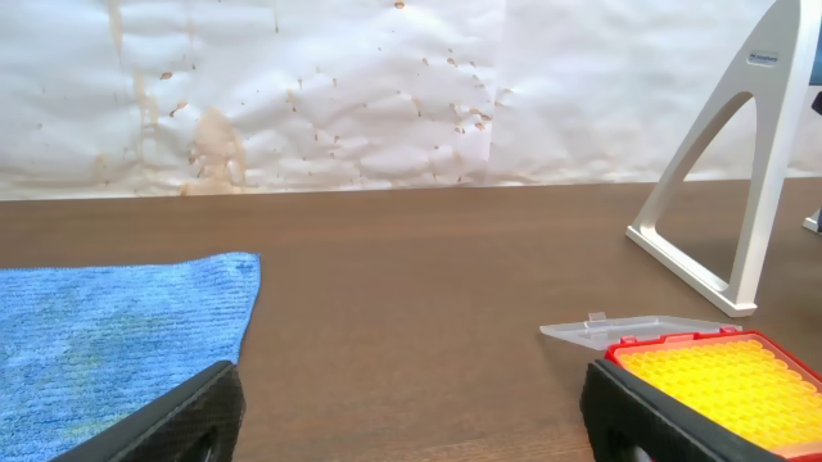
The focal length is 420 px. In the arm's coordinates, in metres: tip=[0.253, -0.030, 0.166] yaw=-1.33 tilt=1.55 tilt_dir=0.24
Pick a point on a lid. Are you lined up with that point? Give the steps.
Lid: pixel (597, 333)
Where the gripper would land if lowered straight down: below the picture
Offset right in the picture ≈ 0.171 m
Offset up in the picture ≈ 0.225 m
Picture right, in the arm's axes = (cos(yaw), sin(yaw)) = (cos(-1.33), sin(-1.33)) = (0.238, -0.971)
Picture up, in the arm's axes = (-sin(yaw), cos(yaw)) = (0.971, 0.238)
Move = offset right × picture right + offset up × picture up = 0.171 × (0.238, -0.971) + 0.225 × (0.971, 0.238) = (0.259, -0.112) m
Goal = tip + move = (0.253, -0.030) + (0.259, -0.112) = (0.512, -0.142) m
Length of the move = √(0.259² + (-0.112)²) = 0.282 m
Lined up (within 0.02 m)? 0.282 ≥ 0.02, so no
